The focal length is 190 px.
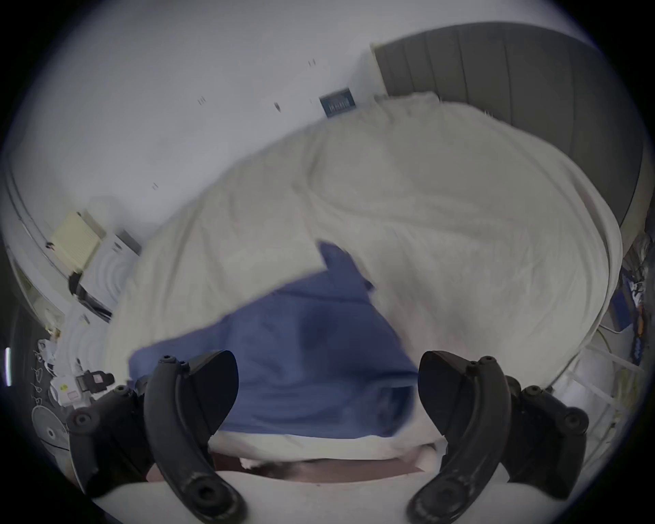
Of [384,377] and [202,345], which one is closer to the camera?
[384,377]

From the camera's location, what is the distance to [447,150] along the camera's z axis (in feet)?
0.976

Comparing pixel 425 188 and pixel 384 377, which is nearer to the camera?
pixel 384 377

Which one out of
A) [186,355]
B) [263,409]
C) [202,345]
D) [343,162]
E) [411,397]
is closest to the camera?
[411,397]

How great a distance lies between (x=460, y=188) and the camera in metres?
0.244

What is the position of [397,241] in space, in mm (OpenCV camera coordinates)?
(94, -29, 248)

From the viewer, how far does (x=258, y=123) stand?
84.7 centimetres

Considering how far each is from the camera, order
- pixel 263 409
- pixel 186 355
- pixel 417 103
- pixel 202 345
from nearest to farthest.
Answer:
1. pixel 263 409
2. pixel 186 355
3. pixel 202 345
4. pixel 417 103

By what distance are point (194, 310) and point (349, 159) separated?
483 millimetres

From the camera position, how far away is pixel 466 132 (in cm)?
29.5

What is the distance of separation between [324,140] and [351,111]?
1.446 ft

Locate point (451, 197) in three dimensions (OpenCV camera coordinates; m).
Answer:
(0.187, -0.098, 0.244)

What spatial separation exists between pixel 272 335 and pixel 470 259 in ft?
0.871

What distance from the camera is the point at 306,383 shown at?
0.602 ft

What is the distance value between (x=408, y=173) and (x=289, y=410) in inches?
15.87

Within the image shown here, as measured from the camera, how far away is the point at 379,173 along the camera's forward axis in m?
0.343

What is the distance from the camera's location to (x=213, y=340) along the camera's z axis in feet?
0.881

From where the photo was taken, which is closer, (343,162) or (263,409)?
(263,409)

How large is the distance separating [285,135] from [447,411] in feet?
3.959

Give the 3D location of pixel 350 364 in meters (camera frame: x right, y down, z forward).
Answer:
(0.023, 0.103, 0.179)

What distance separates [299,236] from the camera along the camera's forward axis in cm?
32.4

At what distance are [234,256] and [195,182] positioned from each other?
40.41 inches

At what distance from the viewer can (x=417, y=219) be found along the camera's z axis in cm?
25.3
